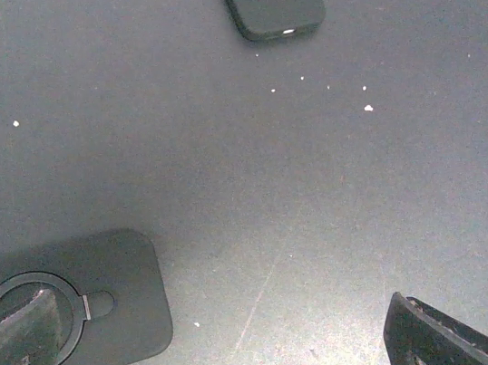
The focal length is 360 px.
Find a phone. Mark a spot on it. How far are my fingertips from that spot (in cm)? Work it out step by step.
Where the fingertips would meet: pixel (223, 315), depth ~ 9.6 cm
Phone: pixel (272, 4), depth ~ 28.0 cm
Ahead = object depth - fingertip depth = 28.0 - 9.6 = 18.4 cm
Right of the fingertips ~ 4.0 cm
Down from the fingertips ~ -18.2 cm
Distance = sqrt(ahead**2 + right**2 + down**2) = sqrt(18.4**2 + 4.0**2 + (-18.2)**2) = 26.2 cm
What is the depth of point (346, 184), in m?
0.264
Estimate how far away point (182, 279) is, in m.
0.227
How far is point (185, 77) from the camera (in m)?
0.262
